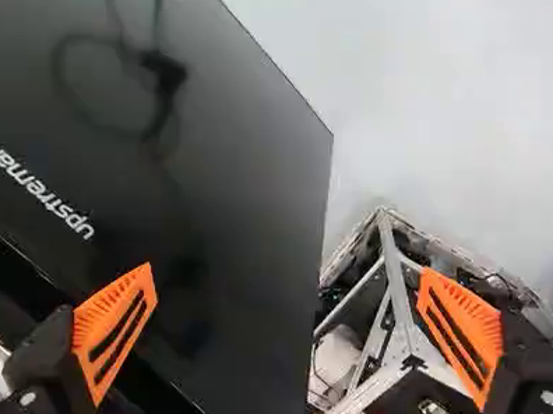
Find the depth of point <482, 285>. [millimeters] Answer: 873 millimeters
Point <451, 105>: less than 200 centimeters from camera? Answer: Yes
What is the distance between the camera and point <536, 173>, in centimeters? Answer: 84.6 centimeters
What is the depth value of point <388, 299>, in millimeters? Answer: 579 millimeters
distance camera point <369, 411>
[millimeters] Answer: 548 millimeters
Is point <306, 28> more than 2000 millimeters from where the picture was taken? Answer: No
